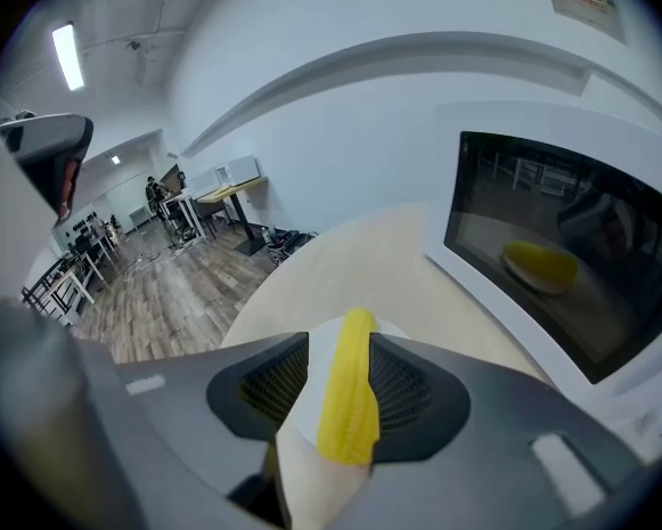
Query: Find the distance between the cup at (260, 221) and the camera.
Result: no cup visible
